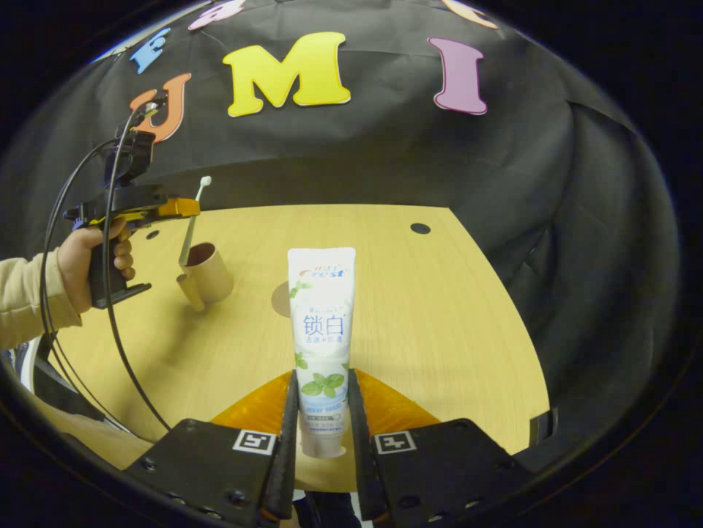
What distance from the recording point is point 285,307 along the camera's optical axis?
0.381 m

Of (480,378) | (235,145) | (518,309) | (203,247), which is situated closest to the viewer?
(480,378)

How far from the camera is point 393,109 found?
45.9cm

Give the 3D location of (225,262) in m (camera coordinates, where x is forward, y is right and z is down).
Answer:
(0.466, -0.276, -0.004)

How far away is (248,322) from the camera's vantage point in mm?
352

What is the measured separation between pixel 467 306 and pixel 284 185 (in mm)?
584

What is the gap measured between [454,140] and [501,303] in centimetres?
46.5

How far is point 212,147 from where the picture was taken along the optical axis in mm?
550

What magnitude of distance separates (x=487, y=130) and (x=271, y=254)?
0.673 metres

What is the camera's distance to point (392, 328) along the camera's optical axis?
35.3cm

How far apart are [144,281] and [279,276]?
36.5 centimetres

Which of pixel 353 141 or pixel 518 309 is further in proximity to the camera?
pixel 518 309

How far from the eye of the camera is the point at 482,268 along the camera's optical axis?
1.530 ft

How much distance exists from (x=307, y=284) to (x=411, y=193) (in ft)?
1.976

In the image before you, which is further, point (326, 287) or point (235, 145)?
point (235, 145)

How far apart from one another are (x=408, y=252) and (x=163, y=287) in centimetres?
55.8

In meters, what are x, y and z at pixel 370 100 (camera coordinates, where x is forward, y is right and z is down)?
(0.448, 0.062, -0.461)

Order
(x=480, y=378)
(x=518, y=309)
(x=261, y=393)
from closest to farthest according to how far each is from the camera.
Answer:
(x=261, y=393) → (x=480, y=378) → (x=518, y=309)

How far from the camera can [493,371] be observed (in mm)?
282

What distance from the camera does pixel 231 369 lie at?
28.1 centimetres

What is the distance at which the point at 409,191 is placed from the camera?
0.626m

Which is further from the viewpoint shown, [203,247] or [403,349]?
[203,247]

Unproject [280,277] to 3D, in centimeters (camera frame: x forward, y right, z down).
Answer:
(43.7, -13.7, 2.9)
